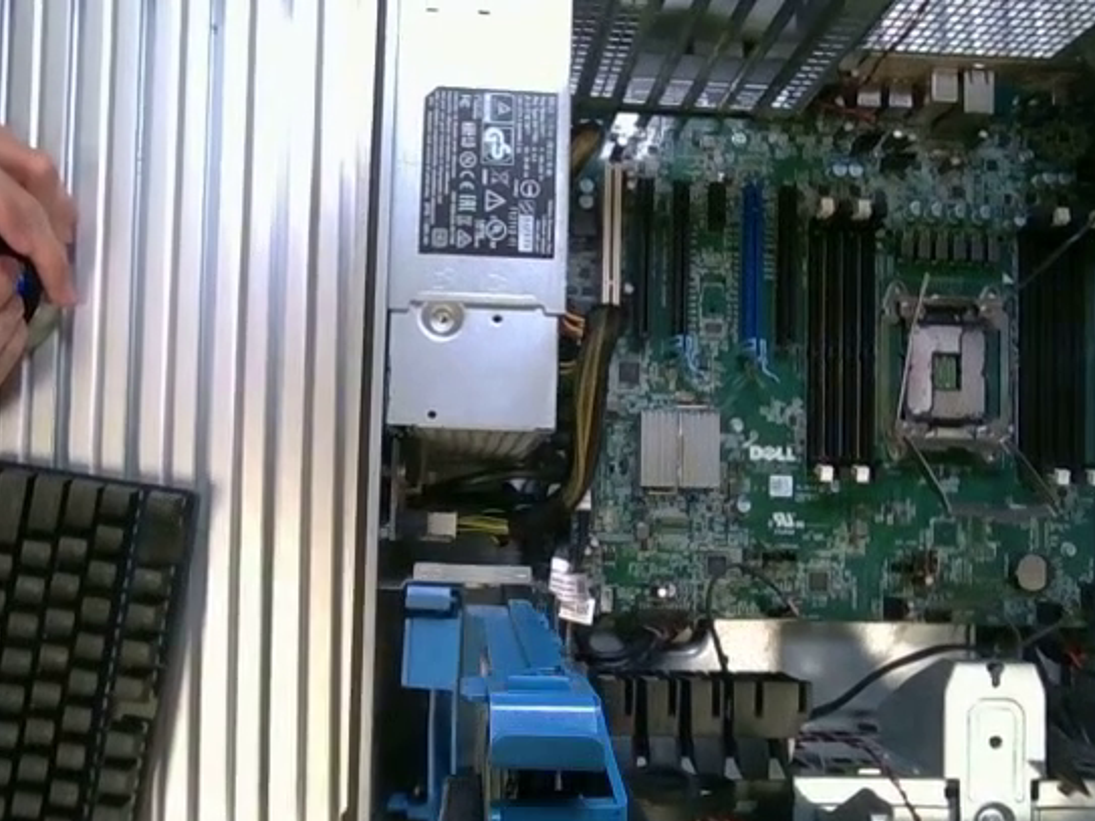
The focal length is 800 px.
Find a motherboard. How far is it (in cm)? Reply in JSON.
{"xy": [849, 414], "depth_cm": 43.7}
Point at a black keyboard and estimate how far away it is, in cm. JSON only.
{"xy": [65, 565], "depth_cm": 41.1}
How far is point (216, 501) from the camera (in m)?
0.45
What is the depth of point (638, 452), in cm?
43.3
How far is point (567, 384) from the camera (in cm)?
39.8
